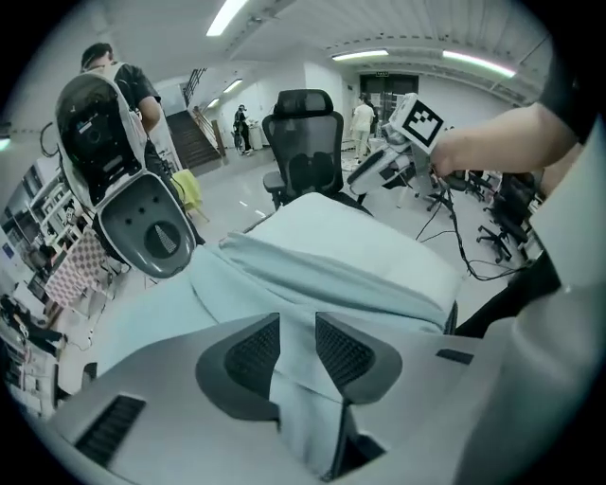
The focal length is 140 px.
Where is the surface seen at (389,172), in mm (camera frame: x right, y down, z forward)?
(145, -113, 195)

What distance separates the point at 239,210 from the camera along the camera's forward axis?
1.881 m

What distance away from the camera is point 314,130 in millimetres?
766

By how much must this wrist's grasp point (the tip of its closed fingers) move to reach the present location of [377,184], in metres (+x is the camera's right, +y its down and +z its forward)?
(0.122, -0.152, 0.103)

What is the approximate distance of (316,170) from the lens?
2.997ft

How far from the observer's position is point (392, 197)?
1871 mm

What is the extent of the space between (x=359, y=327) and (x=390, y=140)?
272 mm

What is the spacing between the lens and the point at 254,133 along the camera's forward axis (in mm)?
3661

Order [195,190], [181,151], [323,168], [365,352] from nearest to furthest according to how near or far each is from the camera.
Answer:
[365,352] → [323,168] → [195,190] → [181,151]

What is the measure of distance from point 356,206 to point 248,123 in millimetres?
4730

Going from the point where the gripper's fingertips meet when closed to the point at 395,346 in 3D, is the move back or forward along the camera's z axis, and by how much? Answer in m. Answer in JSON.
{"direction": "back", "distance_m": 0.057}

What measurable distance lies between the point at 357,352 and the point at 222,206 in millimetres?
2370

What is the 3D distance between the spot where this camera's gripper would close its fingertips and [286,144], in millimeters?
944

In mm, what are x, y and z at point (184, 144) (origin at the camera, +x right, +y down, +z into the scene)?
(-3764, -3201, 3324)

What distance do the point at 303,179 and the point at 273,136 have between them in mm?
336

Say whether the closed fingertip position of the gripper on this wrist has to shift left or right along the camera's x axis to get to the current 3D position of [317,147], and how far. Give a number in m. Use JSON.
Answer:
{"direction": "right", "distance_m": 0.109}

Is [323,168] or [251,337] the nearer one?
[251,337]

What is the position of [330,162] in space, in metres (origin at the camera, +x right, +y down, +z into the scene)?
(0.217, -0.560, 0.907)

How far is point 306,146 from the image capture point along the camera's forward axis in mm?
812

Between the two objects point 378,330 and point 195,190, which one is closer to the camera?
point 378,330

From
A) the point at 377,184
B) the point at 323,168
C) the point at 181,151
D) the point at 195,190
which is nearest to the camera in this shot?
the point at 377,184

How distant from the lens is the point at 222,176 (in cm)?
299.4

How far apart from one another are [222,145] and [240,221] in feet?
14.074

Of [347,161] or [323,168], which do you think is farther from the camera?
[347,161]

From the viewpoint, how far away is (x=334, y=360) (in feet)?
0.289

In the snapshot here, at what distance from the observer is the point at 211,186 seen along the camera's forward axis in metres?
2.666

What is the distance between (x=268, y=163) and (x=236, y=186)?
1335 mm
